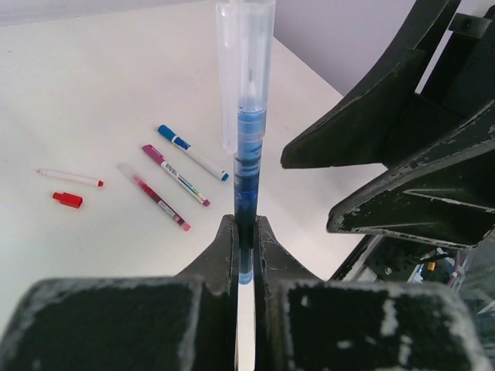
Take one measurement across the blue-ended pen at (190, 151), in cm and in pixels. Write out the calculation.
Actual size: about 14.4 cm
Edges: (159, 127), (226, 178)
Apparent size = sqrt((226 - 159)^2 + (178 - 127)^2) = 84 px
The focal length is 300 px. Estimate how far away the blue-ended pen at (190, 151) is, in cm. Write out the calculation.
Depth = focal length * actual size / apparent size = 300 * 14.4 / 84 = 51.4 cm
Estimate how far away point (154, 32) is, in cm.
66.0
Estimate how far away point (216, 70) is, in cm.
65.3
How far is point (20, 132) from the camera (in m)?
0.432
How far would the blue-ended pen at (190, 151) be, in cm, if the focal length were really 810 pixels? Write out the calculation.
Depth = focal length * actual size / apparent size = 810 * 14.4 / 84 = 138.9 cm
